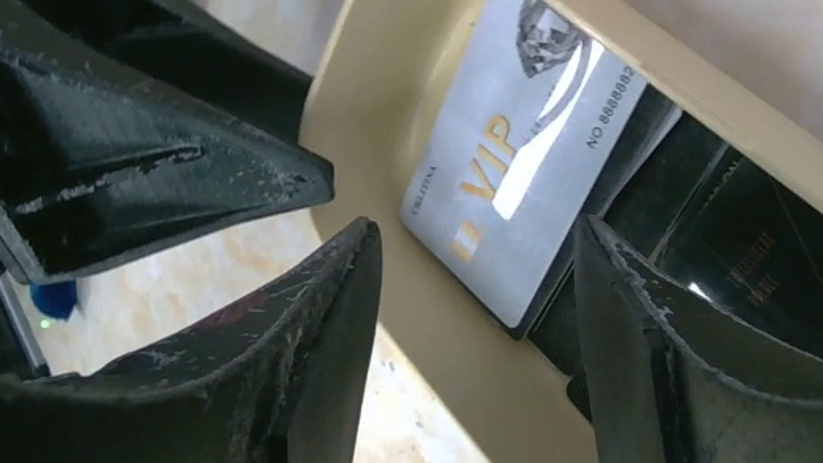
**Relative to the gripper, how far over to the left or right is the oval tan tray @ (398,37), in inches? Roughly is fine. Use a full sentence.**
The horizontal offset in the image from the tool tip to the oval tan tray @ (398,37) is 1 inch to the left.

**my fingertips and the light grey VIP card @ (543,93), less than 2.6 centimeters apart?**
nope

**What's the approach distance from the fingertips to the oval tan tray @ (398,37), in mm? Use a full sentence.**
Looking down the gripper's axis, the fingertips are behind the oval tan tray @ (398,37) by 69 millimeters.

